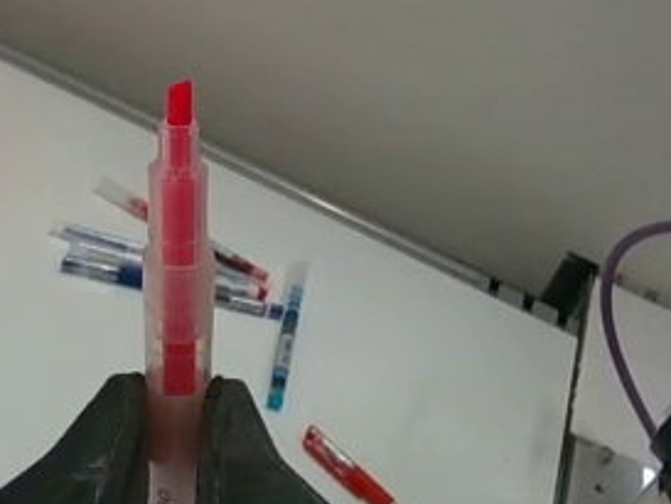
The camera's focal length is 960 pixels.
Measured from the camera, the farther of pixel x=237, y=279 and pixel x=50, y=365 is pixel x=237, y=279.
Seen from the camera, of pixel x=357, y=478 and pixel x=438, y=252 the further one is pixel x=438, y=252.
Pixel x=377, y=426 has a depth from the camera of 595 mm.
